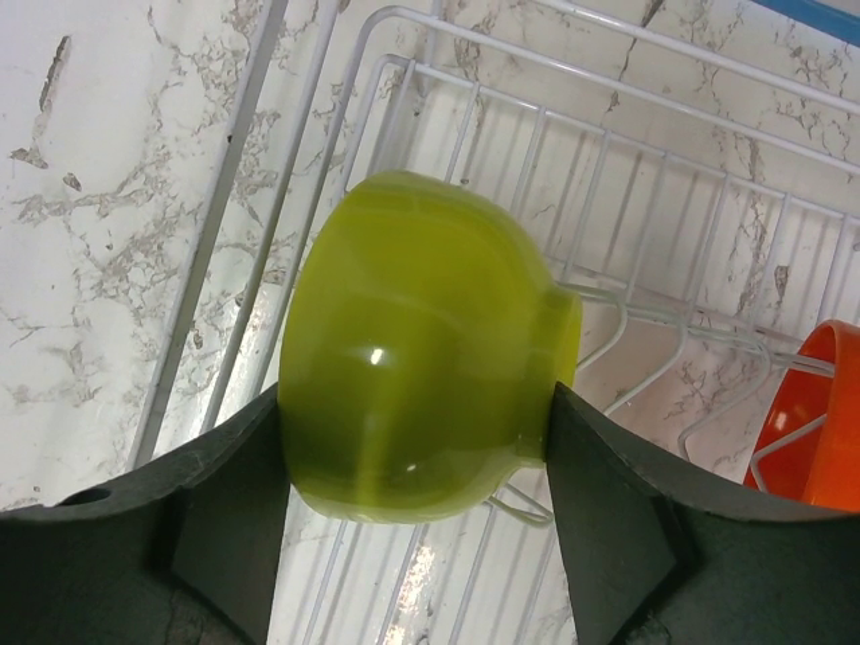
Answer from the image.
<question>If the glossy red-orange bowl @ (823,477) swapped spots with whatever lies at the centre of the frame, would the glossy red-orange bowl @ (823,477) head left or right?</question>
<answer>left</answer>
<question>Which direction of camera yaw, left or right, would bring the glossy red-orange bowl @ (823,477) closer to the middle of the image?</question>
<answer>right</answer>
